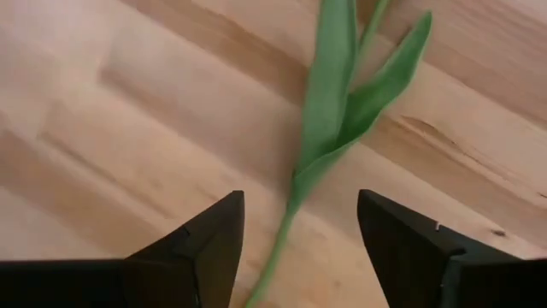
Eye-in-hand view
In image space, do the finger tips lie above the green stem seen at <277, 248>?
Yes.
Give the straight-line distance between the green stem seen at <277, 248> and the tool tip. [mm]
Around 54 millimetres, I'd say.
